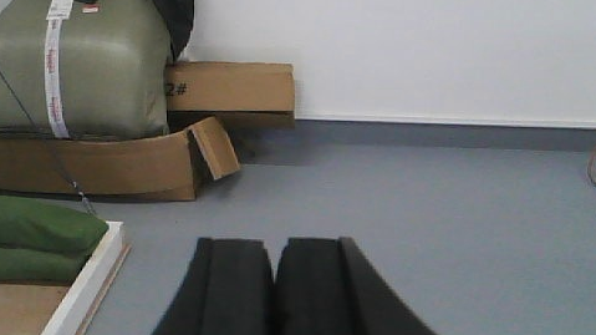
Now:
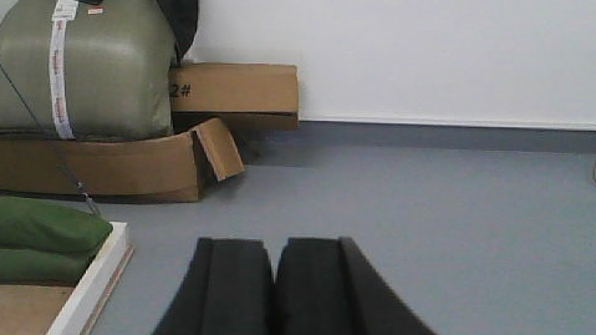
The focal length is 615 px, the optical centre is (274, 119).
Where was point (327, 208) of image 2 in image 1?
[324, 207]
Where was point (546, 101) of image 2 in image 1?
[542, 99]
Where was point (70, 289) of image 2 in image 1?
[65, 289]
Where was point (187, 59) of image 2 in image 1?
[182, 58]
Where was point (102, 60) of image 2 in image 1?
[97, 59]
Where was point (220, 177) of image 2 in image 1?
[217, 176]
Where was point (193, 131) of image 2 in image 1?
[189, 130]
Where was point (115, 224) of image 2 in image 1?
[111, 224]
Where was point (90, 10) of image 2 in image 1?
[85, 9]
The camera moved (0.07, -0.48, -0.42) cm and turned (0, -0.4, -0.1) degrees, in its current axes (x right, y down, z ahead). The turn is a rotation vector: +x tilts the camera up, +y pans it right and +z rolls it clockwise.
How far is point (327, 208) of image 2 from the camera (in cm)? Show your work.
Match in image 1: (324, 207)
Lens distortion: small
Corrected for the turn = (324, 207) rotated by (0, 0.4, 0.1) degrees = (328, 207)
Disparity in x = 328 − 327 = 1 px, too small to triangulate
Depth by eye ≈ 200.2 cm
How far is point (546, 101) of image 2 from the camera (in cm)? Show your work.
Match in image 1: (542, 99)
Lens distortion: small
Corrected for the turn = (542, 99) rotated by (0, 0.4, 0.1) degrees = (547, 99)
Disparity in y = 99 − 101 = -2 px, too small to triangulate
Depth by eye ≈ 236.4 cm
